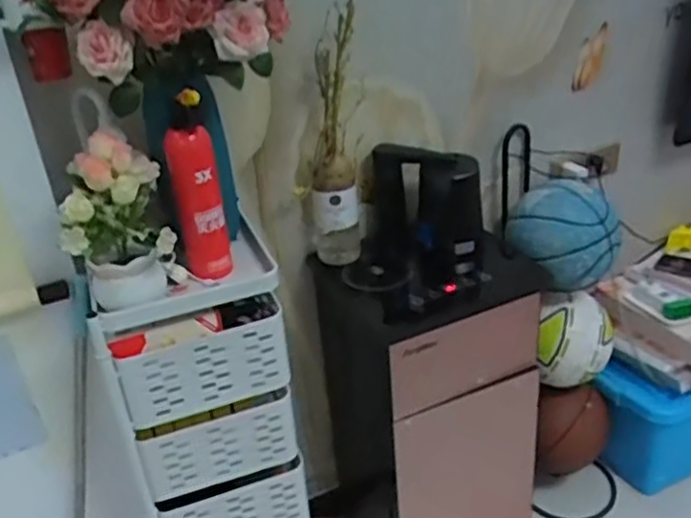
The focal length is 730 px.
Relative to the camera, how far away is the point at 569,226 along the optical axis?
150.9cm

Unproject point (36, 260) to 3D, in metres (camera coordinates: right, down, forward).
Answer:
(-0.479, 0.002, 1.118)

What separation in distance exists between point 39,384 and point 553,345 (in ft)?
3.488

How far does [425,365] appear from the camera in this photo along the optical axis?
134.9cm

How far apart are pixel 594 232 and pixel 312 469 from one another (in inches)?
33.77

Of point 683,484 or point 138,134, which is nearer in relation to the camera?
point 138,134

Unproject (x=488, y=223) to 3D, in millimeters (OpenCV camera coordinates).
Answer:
(320, -80, 1628)

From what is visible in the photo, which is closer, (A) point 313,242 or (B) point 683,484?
(A) point 313,242

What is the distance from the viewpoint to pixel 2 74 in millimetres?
979

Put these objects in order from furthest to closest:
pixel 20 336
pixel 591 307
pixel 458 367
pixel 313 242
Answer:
pixel 591 307, pixel 313 242, pixel 458 367, pixel 20 336

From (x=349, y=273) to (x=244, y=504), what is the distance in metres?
0.472

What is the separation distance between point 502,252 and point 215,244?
2.386ft

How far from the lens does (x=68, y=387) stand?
4.030ft

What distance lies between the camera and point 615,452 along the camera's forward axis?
1.841 m

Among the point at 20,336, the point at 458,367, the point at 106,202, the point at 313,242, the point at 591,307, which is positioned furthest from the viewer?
the point at 591,307

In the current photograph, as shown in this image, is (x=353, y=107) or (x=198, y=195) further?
(x=353, y=107)

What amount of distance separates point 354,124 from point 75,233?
69.6 centimetres

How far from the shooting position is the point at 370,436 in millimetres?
1729

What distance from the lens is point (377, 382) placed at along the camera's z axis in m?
1.615

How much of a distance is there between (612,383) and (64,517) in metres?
1.253

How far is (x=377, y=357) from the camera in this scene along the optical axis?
156.4 cm

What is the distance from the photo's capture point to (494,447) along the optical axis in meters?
1.828

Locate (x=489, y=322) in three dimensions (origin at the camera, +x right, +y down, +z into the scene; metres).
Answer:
(0.265, 0.117, 1.344)
